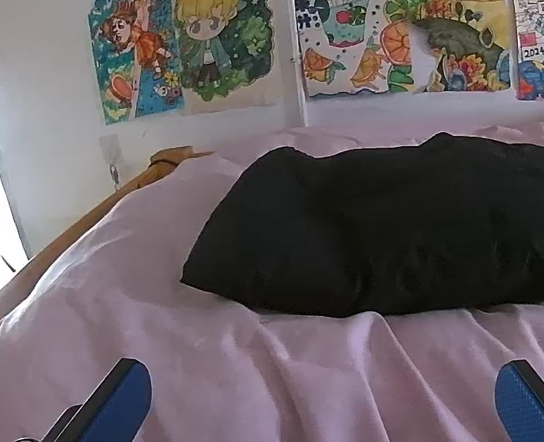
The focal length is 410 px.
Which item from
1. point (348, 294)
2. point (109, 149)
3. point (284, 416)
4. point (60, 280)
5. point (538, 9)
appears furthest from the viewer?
point (109, 149)

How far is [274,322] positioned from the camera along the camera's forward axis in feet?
0.788

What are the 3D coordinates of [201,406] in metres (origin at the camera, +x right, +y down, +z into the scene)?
(-0.038, 0.095, 0.195)

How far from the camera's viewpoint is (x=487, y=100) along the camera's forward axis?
2.885 ft

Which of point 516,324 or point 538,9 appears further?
point 538,9

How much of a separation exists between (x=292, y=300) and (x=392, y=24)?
826 millimetres

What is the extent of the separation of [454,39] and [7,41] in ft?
4.165

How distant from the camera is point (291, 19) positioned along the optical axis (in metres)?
0.882

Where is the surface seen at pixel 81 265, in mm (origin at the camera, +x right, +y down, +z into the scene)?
(-163, 35, 323)

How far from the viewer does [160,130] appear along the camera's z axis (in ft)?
3.356

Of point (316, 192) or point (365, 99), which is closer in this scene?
point (316, 192)

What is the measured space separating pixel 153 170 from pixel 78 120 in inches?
14.80

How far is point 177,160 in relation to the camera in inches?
37.40

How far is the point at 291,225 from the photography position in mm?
294

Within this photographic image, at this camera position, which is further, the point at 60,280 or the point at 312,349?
the point at 60,280

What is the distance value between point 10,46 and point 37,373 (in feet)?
3.955

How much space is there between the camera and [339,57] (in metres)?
0.896

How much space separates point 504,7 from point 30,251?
1.573 meters

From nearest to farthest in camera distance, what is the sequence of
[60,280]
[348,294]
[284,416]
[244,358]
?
[284,416] < [244,358] < [348,294] < [60,280]

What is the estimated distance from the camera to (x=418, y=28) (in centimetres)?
84.6

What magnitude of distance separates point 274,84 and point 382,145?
0.329 meters

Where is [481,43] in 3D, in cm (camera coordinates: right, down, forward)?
(49.1, -43.9, 83.1)

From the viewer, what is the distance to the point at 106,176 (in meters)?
1.094
